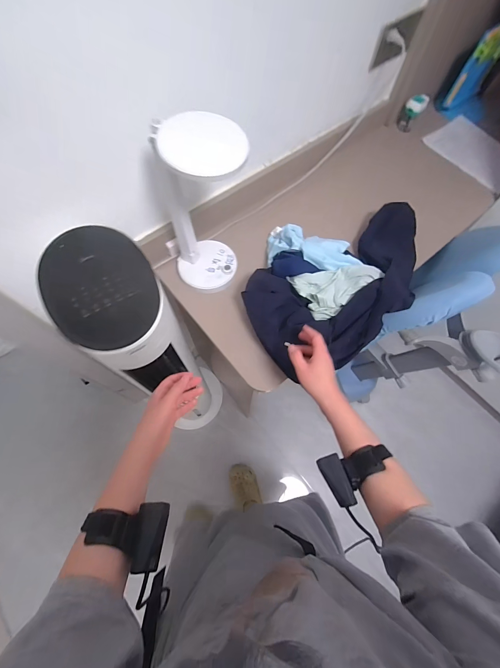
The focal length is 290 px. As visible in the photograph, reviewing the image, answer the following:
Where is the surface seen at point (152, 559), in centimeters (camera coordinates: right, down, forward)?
(-11.3, 26.0, 33.1)

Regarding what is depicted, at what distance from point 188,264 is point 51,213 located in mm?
327

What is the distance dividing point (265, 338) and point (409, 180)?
2.890 feet

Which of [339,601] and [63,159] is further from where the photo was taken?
[63,159]

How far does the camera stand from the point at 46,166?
62.7cm

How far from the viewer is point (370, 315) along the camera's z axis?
2.011ft

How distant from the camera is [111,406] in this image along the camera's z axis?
1.215 metres

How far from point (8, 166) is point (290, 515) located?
967 millimetres

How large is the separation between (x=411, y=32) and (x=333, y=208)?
0.545 metres

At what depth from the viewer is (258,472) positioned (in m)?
1.320

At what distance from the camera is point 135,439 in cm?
40.8

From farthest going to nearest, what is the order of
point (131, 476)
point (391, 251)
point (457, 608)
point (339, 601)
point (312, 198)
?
point (312, 198)
point (391, 251)
point (131, 476)
point (339, 601)
point (457, 608)

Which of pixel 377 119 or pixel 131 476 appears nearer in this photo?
pixel 131 476

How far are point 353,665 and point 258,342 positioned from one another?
521 mm

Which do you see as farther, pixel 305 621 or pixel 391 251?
pixel 391 251

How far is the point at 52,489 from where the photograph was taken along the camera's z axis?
115.3 cm

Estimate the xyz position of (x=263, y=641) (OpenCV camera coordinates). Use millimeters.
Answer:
(11, 241, 225)

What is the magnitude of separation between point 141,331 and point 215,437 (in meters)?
1.015

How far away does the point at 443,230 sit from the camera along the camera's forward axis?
101.4 centimetres

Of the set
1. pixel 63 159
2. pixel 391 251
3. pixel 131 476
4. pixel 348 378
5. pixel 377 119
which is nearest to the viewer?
pixel 131 476

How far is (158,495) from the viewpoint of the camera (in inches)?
49.39

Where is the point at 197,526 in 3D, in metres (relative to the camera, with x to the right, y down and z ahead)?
(-0.144, 0.529, 0.790)

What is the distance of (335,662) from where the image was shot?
19.9cm
